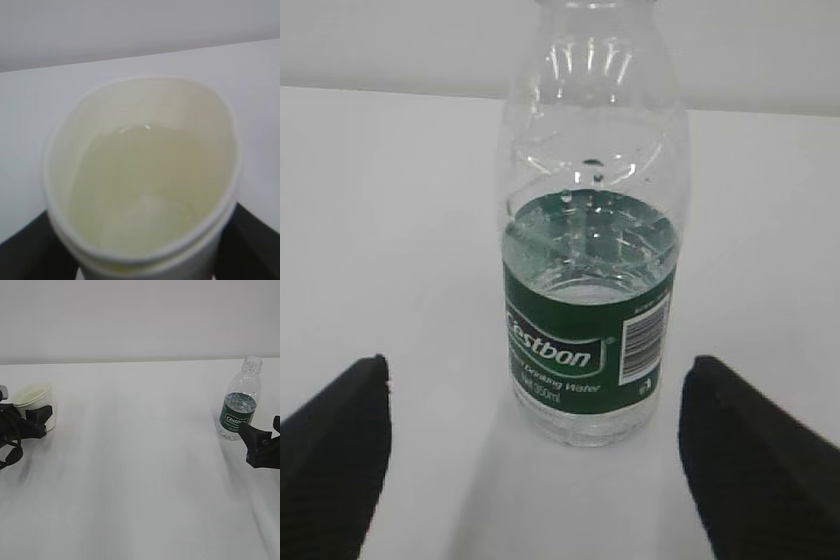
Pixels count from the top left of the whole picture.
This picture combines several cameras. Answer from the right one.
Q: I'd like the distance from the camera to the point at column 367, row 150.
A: 40.5cm
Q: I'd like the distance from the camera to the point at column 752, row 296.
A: 29.0cm
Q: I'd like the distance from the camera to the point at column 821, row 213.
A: 34.3cm
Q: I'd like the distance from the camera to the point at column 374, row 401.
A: 10.7cm
